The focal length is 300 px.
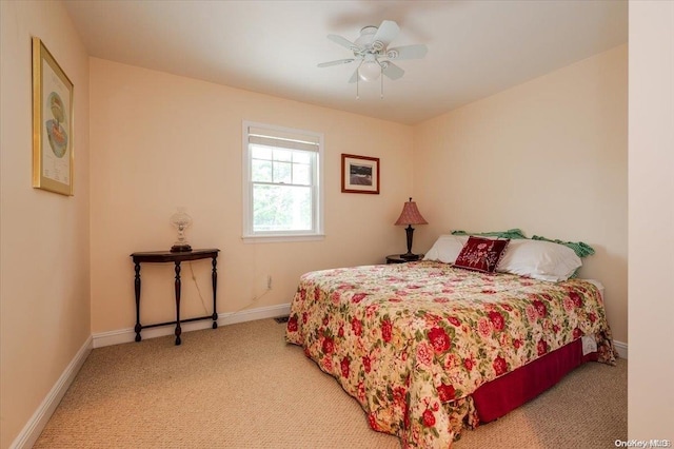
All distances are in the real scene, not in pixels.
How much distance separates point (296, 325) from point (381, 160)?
257 centimetres

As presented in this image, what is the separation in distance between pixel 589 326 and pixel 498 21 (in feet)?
7.48

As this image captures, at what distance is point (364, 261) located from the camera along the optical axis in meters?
4.11

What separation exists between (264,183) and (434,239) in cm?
236

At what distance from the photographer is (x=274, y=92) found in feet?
11.0

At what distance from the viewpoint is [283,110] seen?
352 centimetres

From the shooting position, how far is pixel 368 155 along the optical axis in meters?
4.11

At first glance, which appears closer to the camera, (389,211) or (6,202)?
(6,202)

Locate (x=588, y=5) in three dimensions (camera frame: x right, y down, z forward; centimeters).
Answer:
(164, -142, 197)

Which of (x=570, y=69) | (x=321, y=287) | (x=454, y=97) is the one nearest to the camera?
(x=321, y=287)

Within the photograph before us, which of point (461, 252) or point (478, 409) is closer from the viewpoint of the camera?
point (478, 409)

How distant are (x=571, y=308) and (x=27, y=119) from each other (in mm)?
3424

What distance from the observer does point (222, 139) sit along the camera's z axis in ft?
10.5

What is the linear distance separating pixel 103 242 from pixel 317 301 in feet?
6.60

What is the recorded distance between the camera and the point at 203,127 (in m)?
3.10

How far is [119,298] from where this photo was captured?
276 cm

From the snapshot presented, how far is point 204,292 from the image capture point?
10.2ft

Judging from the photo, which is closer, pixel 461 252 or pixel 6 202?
pixel 6 202

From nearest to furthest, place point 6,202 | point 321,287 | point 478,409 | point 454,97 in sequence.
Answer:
point 6,202 < point 478,409 < point 321,287 < point 454,97

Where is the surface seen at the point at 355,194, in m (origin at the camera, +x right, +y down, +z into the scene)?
(0.25, -0.40, 4.03)

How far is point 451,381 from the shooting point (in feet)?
4.79

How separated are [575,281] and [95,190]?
4087 millimetres

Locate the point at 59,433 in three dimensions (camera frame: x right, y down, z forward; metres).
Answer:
(-1.43, 1.08, 1.56)
